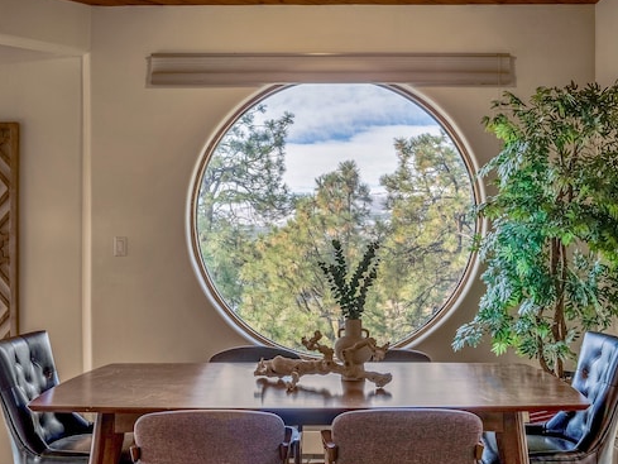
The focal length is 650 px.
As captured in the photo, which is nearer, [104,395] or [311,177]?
[104,395]

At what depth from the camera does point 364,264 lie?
7.72ft

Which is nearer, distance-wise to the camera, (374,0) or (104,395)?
(104,395)

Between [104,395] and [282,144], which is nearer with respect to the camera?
[104,395]

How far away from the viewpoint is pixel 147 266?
370cm

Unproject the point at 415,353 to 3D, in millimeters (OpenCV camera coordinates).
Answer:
(486, 555, 2950)

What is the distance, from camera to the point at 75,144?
371 centimetres

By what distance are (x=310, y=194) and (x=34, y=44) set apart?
1695mm

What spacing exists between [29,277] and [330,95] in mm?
1990

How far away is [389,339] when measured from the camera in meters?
3.74

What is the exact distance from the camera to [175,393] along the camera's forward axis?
2147mm

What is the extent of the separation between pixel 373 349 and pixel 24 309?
2228mm

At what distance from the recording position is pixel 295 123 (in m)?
3.88

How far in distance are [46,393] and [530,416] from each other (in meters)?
2.31

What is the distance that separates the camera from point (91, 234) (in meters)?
3.71

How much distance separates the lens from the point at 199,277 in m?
3.72

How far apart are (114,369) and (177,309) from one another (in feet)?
3.53

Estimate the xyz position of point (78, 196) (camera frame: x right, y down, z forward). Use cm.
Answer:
(-129, -20, 371)

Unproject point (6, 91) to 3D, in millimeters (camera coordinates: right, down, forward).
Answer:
(-1670, -776, 3688)

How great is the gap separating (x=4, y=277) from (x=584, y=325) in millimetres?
3065

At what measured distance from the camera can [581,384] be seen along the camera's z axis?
2442 mm
